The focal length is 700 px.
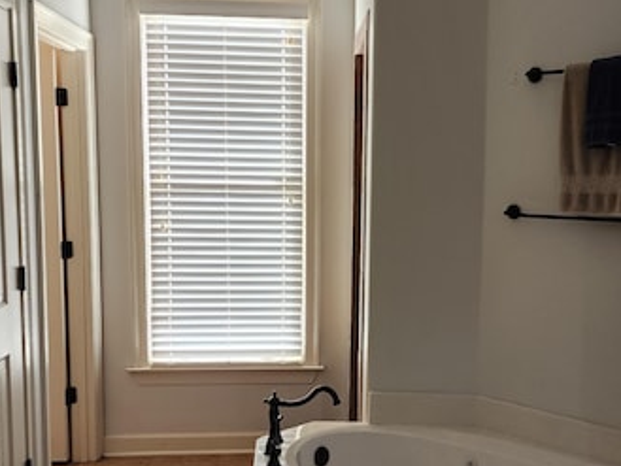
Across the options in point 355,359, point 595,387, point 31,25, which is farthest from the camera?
point 355,359

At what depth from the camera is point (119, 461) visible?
3.75m

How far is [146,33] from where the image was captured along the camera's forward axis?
143 inches

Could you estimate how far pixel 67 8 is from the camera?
3256 mm

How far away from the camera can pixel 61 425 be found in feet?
12.2

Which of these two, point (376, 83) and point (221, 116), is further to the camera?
point (221, 116)

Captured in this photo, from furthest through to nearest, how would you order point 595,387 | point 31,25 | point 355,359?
point 355,359 → point 31,25 → point 595,387

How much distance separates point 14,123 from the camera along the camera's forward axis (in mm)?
2616

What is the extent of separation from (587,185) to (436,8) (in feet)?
2.90

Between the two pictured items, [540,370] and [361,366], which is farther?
[361,366]

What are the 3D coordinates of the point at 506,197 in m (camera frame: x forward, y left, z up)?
(2.61, -0.74, 0.13)

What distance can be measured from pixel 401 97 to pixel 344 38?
1.12 meters

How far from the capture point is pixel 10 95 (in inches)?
102

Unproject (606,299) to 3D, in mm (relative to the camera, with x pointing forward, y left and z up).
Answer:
(2332, -1018, -227)

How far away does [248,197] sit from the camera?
12.1 ft

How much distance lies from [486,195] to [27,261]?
178 cm

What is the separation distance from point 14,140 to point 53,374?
57.5 inches

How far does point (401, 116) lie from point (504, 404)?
117 cm

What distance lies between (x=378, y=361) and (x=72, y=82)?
80.1 inches

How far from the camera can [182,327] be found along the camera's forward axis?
3.75 metres

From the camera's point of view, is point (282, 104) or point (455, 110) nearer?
point (455, 110)

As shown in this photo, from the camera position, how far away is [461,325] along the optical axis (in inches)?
106

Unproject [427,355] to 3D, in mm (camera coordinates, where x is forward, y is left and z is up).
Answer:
(2703, -462, -483)
